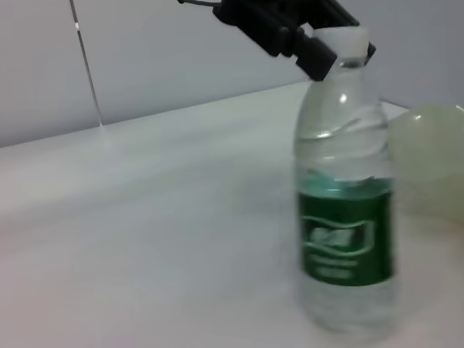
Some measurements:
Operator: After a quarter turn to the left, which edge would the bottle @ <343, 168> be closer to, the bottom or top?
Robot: top
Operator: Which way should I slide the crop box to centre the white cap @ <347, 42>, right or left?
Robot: right
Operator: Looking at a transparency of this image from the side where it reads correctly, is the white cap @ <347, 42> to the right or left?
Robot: right
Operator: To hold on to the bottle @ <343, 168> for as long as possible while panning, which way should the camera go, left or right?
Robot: right
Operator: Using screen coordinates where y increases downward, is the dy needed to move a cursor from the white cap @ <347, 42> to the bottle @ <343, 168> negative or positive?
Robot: positive
